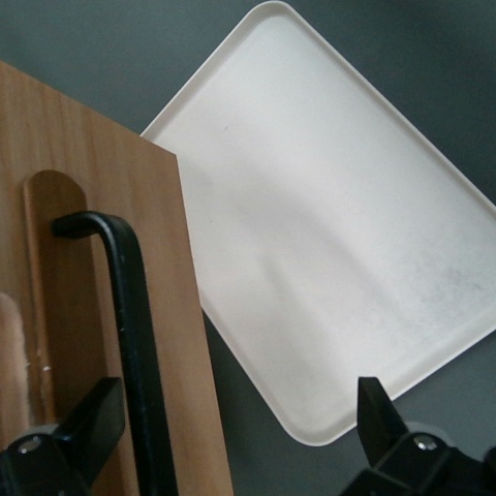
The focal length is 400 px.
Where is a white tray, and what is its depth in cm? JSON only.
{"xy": [353, 258], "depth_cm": 37.2}
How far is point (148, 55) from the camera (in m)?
0.47
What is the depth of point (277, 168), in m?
0.41
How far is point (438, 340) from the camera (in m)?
0.34
